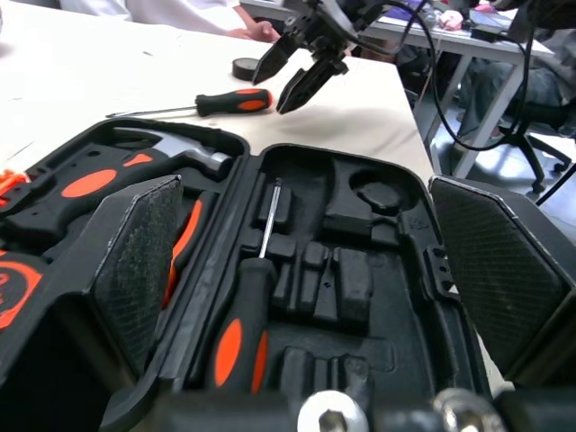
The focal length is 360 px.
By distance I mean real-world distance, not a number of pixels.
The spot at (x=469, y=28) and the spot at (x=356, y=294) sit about 52 inches from each other.
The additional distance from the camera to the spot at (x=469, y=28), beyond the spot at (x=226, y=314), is 39 inches.
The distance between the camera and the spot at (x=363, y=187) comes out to 12 inches.
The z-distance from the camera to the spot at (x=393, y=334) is 8 inches.
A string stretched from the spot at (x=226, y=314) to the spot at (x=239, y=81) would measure 16 inches.
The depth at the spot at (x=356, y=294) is 8 inches.
